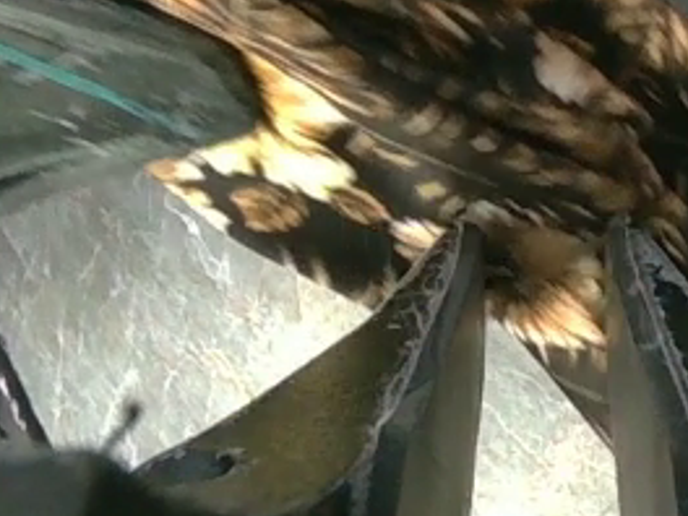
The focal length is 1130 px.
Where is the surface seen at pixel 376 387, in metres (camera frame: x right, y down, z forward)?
(0.003, 0.010, 0.094)

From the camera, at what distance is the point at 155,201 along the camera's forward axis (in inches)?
10.70

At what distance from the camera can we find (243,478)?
75 millimetres

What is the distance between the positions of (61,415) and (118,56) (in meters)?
0.204

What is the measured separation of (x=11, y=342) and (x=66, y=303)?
36mm

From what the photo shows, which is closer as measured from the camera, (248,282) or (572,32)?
(572,32)

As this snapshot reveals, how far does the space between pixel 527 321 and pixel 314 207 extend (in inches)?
1.28

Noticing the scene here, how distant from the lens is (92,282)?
29.9 cm

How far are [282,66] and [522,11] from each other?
0.031 m

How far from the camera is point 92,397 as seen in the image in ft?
1.002

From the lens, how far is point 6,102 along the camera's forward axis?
0.141 m

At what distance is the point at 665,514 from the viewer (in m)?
0.079

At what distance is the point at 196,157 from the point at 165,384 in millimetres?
141

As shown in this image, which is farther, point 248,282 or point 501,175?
point 248,282

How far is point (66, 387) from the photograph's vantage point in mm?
315

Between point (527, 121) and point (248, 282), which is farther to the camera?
point (248, 282)

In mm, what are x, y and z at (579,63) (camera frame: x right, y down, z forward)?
(29, -24, 135)

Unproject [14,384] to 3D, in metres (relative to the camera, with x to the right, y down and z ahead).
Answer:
(-0.088, 0.033, 0.339)

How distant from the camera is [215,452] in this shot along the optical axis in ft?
0.271

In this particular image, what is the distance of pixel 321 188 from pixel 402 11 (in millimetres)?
25

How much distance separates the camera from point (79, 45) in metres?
0.131
